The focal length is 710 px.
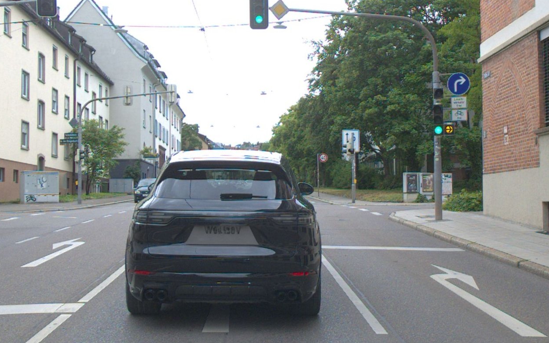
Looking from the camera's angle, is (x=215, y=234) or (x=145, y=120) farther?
(x=145, y=120)

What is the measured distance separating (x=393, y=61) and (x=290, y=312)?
38101 millimetres

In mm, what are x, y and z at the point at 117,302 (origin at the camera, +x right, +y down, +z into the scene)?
(-1758, 1399, 7947)

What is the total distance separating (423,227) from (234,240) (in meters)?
12.1

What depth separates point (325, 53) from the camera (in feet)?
177

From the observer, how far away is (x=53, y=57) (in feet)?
159

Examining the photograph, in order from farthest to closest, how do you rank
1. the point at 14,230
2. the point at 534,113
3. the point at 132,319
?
1. the point at 14,230
2. the point at 534,113
3. the point at 132,319

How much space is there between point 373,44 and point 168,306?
3669 cm

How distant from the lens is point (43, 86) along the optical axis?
46.0 metres

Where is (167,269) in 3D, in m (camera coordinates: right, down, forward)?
(-0.97, 0.85, 6.46)

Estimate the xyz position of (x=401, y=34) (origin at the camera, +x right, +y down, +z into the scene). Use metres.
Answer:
(7.47, -7.68, 41.72)

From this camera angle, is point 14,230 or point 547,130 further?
point 14,230

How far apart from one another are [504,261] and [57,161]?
4189 cm

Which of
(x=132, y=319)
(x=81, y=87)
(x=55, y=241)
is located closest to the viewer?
(x=132, y=319)

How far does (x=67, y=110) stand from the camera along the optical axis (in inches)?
2069

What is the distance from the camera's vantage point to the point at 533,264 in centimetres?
1101

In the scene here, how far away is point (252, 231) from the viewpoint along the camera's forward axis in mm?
6411

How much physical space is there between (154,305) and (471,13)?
20991 millimetres

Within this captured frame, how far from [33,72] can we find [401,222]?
30885 millimetres

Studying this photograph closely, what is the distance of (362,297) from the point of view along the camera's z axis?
27.4 ft

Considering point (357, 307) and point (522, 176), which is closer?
point (357, 307)

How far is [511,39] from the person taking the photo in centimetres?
1769

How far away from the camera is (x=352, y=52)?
1750 inches
